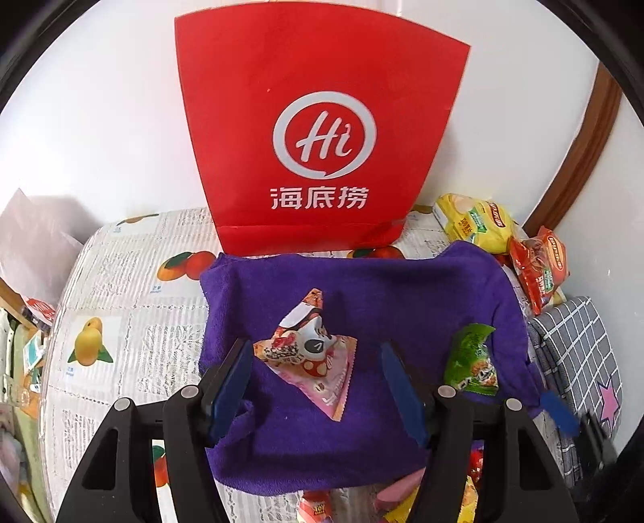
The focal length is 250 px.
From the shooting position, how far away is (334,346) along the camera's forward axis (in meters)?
0.184

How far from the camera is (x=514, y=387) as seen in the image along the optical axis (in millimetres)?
190

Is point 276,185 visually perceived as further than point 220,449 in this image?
Yes

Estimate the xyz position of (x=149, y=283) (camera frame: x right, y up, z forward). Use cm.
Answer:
(-20.9, -0.5, 25.6)

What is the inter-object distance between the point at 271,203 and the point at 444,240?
27.2 centimetres

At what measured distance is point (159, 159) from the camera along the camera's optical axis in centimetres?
26.0

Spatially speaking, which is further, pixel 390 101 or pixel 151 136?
pixel 151 136

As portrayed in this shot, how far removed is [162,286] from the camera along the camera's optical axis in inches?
10.07

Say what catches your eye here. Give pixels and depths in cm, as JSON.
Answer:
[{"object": "pink triangular snack packet", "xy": [318, 358], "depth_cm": 16.9}, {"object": "purple towel", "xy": [362, 290], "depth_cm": 26.5}]

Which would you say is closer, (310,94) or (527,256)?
(310,94)

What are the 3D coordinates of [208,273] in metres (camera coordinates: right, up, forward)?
(-0.115, 0.006, 0.243)

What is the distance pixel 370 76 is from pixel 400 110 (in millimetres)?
39

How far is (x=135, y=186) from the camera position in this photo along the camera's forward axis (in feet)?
0.927

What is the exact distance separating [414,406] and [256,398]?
15.8cm

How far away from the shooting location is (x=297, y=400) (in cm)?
19.7

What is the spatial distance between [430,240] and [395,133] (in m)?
0.209

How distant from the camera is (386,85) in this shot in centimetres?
13.8

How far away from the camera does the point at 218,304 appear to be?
21.2cm
